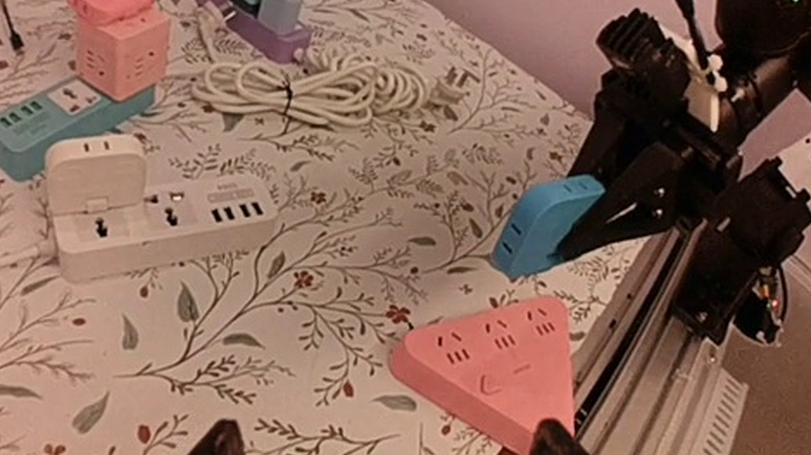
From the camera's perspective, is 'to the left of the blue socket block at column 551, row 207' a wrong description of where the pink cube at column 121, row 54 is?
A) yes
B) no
B)
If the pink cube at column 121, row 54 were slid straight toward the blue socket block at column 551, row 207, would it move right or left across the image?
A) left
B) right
B)
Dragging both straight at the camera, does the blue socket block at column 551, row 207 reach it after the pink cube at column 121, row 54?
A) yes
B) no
B)
